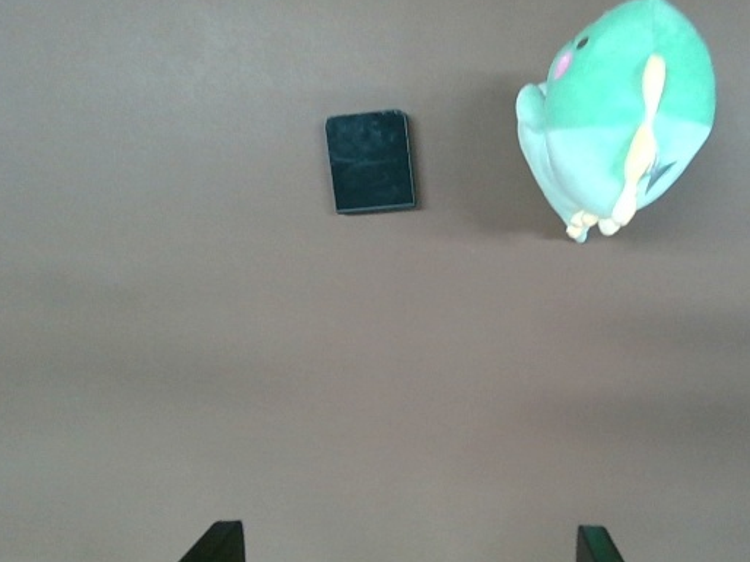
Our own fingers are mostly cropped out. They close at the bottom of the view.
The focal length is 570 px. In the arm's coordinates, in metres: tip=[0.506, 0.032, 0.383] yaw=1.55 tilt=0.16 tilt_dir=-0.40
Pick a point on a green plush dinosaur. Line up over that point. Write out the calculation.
Green plush dinosaur: at (625, 104)
Spot straight below the gripper: (460, 291)
Offset right in the image ≈ 0.101 m
Offset up in the image ≈ 0.142 m
Image right, in the arm's axes = (cos(yaw), sin(yaw)) = (cos(1.55), sin(1.55)) = (0.021, 1.000)
Image up, in the arm's axes = (-sin(yaw), cos(yaw)) = (-1.000, 0.021)
Move = offset right · image right + offset up · image up = 0.101 · (0.021, 1.000) + 0.142 · (-1.000, 0.021) = (-0.140, 0.104) m
Goal = tip + move = (0.506, 0.032) + (-0.140, 0.104) = (0.366, 0.136) m
Distance to move = √((-0.140)² + 0.104²) = 0.174 m
Lined up before moving (within 0.02 m)? 0.174 ≥ 0.02, so no
